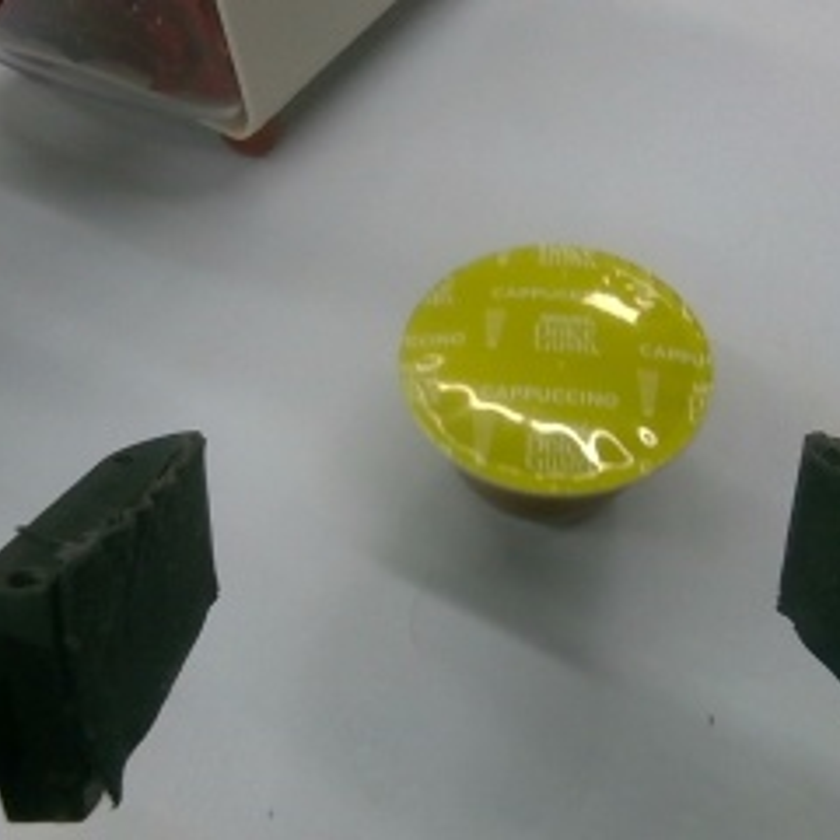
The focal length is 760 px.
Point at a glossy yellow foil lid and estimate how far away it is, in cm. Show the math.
Pixel: (554, 372)
Endpoints: (400, 372), (712, 372)
Size in pixels = 712 - 400 = 312 px
True size ≈ 5.3 cm
Distance from the camera = focal length · true size / size in pixels = 760 · 5.3 / 312 = 12.9 cm
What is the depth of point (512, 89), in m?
0.234
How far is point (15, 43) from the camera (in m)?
0.207
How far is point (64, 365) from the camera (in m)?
0.184
